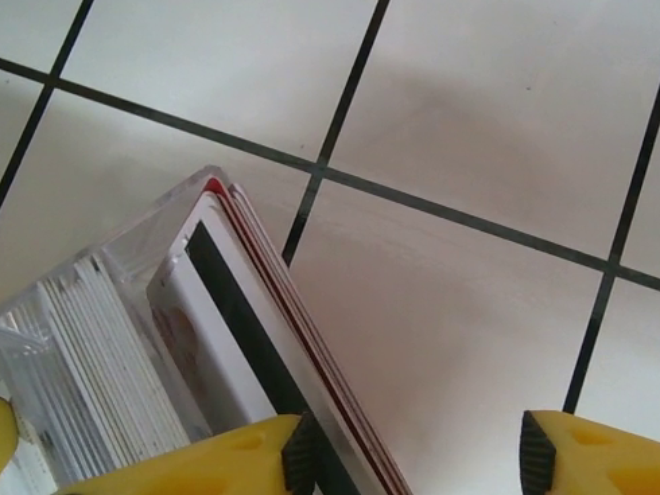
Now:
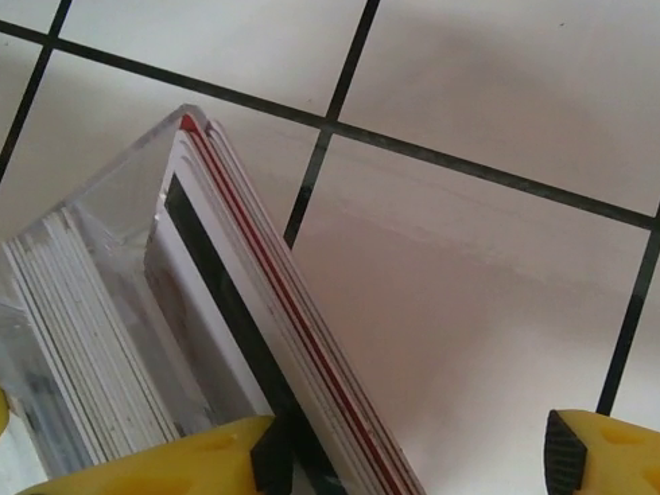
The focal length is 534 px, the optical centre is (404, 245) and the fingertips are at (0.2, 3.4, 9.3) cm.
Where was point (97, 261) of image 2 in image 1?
[124, 303]
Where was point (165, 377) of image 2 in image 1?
[179, 406]
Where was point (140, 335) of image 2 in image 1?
[160, 369]
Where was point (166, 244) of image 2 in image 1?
[181, 284]
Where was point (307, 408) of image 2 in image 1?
[320, 416]
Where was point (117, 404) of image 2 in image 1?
[144, 430]
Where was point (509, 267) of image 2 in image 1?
[484, 301]
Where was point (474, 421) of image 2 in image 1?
[450, 438]
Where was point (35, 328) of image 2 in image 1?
[71, 363]
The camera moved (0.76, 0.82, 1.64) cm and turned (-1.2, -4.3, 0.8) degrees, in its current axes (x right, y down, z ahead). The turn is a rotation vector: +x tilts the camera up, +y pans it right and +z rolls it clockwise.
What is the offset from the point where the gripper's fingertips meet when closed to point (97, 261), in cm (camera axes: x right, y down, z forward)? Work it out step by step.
Same point in image 1: (124, 303)
Lens distortion: small
Without the rotation = (124, 303) rotated by (1.2, 4.3, -0.8) degrees = (174, 293)
Shift in x = 174 − 97 = 77 px
Pixels from centre = 174 − 404 = -230 px
Depth = (focal length × move right − pixels from centre × move ahead) / shift = (534 × 0.76 − (-230) × 1.64) / 77 = (405.84 − (-377.2)) / 77 = 783.04 / 77 = 10.2 cm
Right of the camera = (x − centre x) × depth / focal length = (97 − 404) × 10.2 / 534 = -5.9 cm
Down from the camera = (y − centre y) × depth / focal length = (261 − 245) × 10.2 / 534 = 0.3 cm
From the fingertips = (right, down, depth) − fingertips = (-5.9, 0.3, 10.2) − (0.2, 3.4, 9.3) = (-6.1, -3.1, 0.9) cm
Between the fingers? no
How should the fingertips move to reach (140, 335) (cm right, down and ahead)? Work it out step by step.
Same point in image 1: (160, 369)
Lens distortion: small
Without the rotation = (160, 369) rotated by (1.2, 4.3, -0.8) degrees = (210, 357)
Shift in x = 210 − 140 = 70 px
Pixels from centre = 210 − 404 = -194 px
Depth = (focal length × move right − pixels from centre × move ahead) / shift = (534 × 0.76 − (-194) × 1.64) / 70 = (405.84 − (-318.16)) / 70 = 724 / 70 = 10.3 cm
Right of the camera = (x − centre x) × depth / focal length = (140 − 404) × 10.3 / 534 = -5.1 cm
Down from the camera = (y − centre y) × depth / focal length = (335 − 245) × 10.3 / 534 = 1.7 cm
From the fingertips = (right, down, depth) − fingertips = (-5.1, 1.7, 10.3) − (0.2, 3.4, 9.3) = (-5.3, -1.7, 1.0) cm
Between the fingers? no
